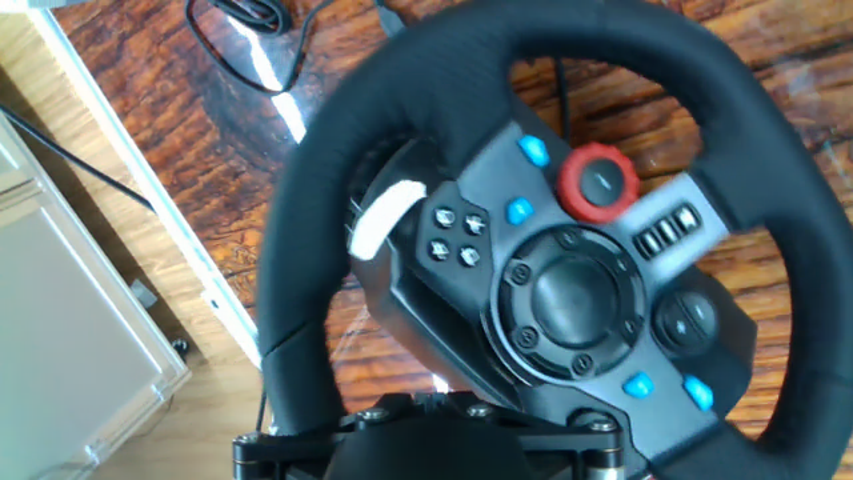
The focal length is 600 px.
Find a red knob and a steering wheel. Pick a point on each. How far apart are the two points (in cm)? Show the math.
Red knob: at (596, 179), depth ≈ 24.9 cm
Steering wheel: at (428, 88), depth ≈ 25.3 cm
Gap across the image ≈ 7.9 cm
Depth gap = 25.3 - 24.9 = 0.4 cm
Total distance = √(gap across the image² + depth gap²) = √(7.9² + 0.4²) = 7.9 cm
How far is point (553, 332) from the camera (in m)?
0.271
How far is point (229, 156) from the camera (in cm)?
52.5
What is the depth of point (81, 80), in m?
0.543
